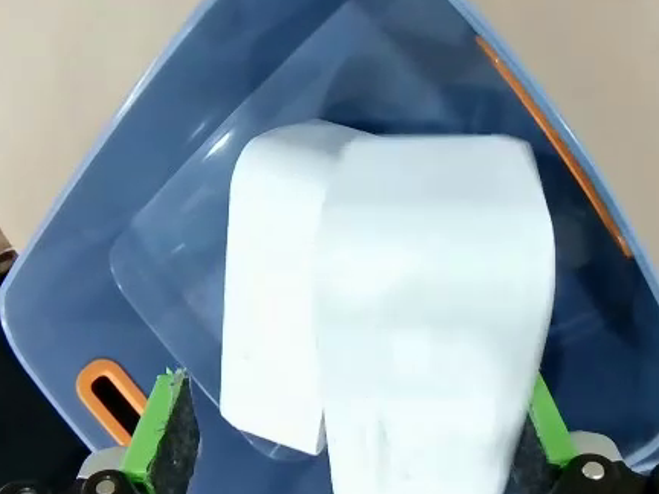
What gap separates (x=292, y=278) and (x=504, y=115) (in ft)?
0.362

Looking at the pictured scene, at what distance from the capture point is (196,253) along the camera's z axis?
303mm

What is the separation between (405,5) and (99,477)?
0.201 meters

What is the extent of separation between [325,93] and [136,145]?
0.284ft

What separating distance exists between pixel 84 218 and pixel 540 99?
20.5 centimetres

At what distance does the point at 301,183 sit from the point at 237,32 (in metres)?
0.059

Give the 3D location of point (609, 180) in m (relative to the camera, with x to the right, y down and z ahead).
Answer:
(0.121, -0.028, 0.217)

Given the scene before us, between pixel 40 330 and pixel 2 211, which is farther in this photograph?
pixel 2 211

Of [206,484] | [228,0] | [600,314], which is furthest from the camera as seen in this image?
[206,484]

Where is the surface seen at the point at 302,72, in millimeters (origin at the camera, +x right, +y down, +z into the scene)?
(-12, -78, 241)

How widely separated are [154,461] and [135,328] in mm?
239

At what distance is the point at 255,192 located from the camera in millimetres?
180

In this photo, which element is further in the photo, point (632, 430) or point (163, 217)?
point (163, 217)

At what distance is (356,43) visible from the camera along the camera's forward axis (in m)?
0.227

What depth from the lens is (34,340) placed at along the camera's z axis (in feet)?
0.905

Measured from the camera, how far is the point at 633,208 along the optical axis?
217 millimetres

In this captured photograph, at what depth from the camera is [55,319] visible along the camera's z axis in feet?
0.948

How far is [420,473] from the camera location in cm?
14.1

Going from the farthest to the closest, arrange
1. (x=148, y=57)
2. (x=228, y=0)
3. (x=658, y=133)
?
(x=148, y=57) → (x=658, y=133) → (x=228, y=0)

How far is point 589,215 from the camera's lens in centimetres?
21.5

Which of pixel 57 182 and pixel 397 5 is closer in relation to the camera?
pixel 397 5

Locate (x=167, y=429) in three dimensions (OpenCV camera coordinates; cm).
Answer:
(-3.7, 4.2, 11.9)

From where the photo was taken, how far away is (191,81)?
7.54 inches
